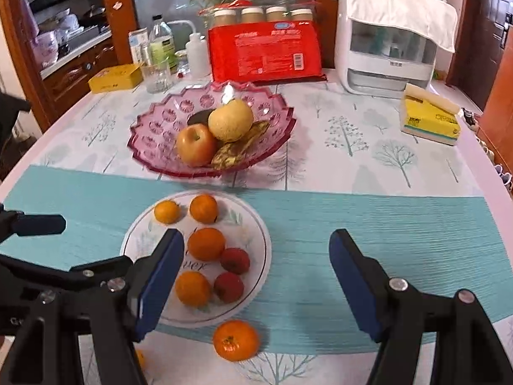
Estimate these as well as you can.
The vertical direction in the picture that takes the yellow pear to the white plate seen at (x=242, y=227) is down.
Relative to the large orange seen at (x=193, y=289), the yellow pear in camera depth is farther.
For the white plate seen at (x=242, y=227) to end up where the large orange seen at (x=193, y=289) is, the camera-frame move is 4.7 centimeters left, 4.6 centimeters down and 9.7 centimeters back.
